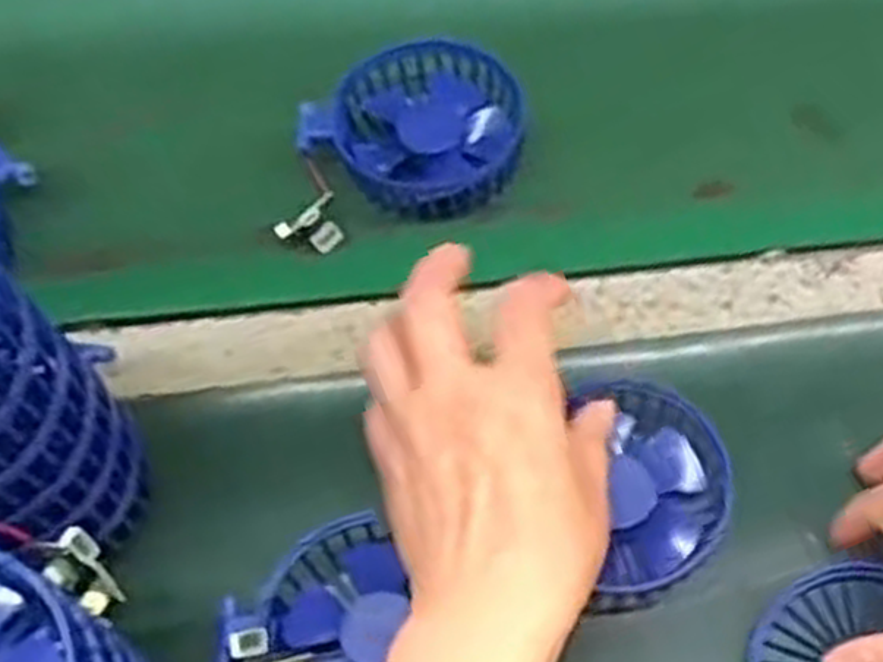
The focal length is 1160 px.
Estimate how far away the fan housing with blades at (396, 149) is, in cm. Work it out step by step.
Endpoints: (273, 226), (520, 155)
Physical span ≈ 12.4 cm
Apparent span = √((520 - 273)² + (226 - 155)²) = 257 px
Distance = focal length × physical span / apparent span = 1160 × 12.4 / 257 = 56.0 cm
